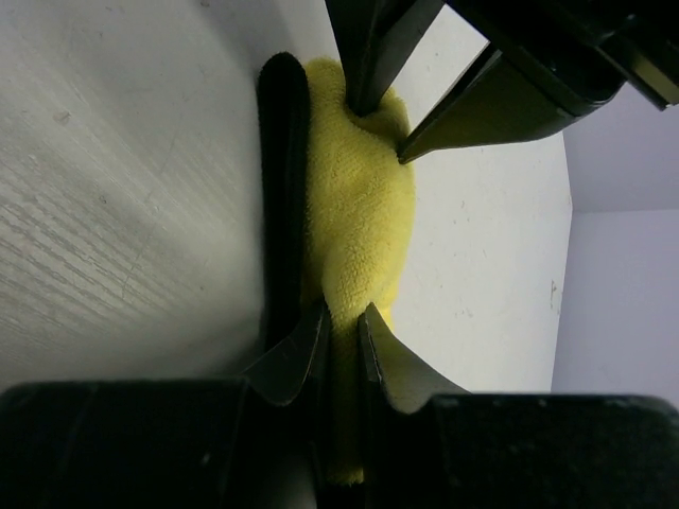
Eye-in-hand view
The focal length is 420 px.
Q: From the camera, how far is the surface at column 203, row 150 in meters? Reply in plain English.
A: Roughly 0.121 meters from the viewpoint.
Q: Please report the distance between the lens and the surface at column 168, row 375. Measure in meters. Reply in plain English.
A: The depth is 0.113 meters.
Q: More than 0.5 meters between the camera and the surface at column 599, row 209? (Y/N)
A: Y.
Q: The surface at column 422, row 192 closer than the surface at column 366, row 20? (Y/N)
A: N.
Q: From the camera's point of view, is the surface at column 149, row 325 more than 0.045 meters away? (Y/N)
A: Y.
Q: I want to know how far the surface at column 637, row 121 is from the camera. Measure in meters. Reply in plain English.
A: It's about 0.643 meters away.
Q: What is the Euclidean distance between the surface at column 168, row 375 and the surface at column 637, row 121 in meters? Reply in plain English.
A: Roughly 0.771 meters.
